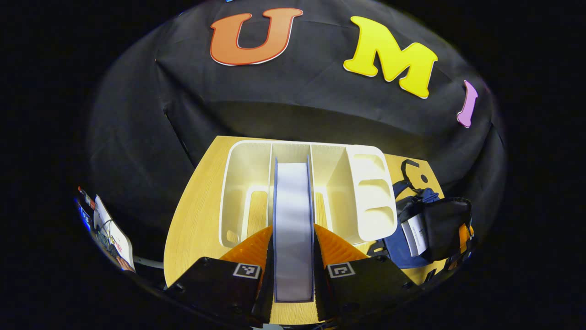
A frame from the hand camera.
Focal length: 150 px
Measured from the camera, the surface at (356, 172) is 28.1 cm away.
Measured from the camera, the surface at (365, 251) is 30.4 cm away.
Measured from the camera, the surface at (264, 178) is 37.6 cm away.
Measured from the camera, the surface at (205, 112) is 48.3 cm away.
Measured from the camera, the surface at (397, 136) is 48.0 cm away.
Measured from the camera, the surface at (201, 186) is 40.2 cm away.
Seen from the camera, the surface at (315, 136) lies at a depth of 54.3 cm.
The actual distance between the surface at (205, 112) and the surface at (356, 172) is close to 59.7 cm.
